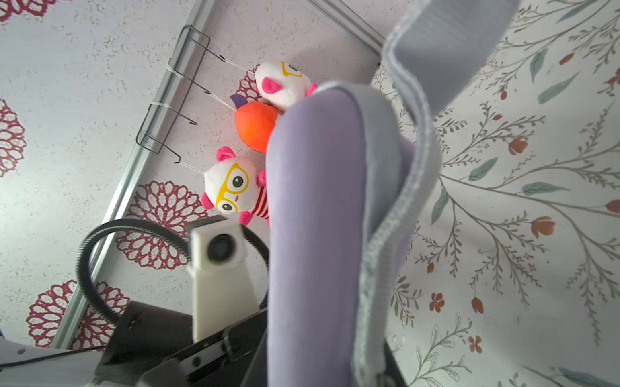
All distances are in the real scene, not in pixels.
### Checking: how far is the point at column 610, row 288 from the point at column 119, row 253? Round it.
about 32 inches

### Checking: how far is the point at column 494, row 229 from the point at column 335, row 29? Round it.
about 23 inches

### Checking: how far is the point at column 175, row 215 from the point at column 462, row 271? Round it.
about 25 inches

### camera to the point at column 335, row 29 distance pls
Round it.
about 25 inches

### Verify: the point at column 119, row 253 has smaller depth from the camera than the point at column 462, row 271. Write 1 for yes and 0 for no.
0

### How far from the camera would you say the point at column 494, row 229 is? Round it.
about 9 inches

